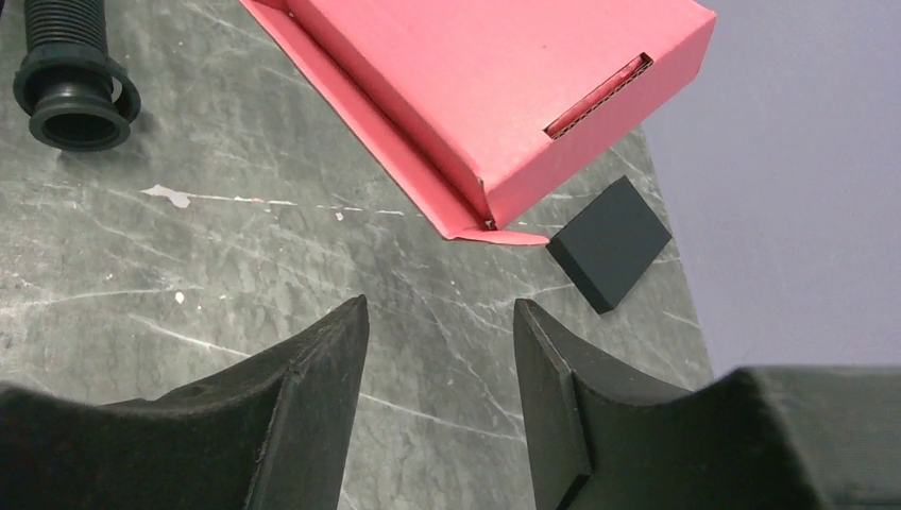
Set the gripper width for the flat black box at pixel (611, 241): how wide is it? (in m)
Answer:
0.101 m
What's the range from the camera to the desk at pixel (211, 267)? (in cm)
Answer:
35.5 cm
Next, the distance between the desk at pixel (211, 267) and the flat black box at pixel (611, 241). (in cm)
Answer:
40.5 cm
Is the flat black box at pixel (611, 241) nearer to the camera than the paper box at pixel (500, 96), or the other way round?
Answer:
The paper box
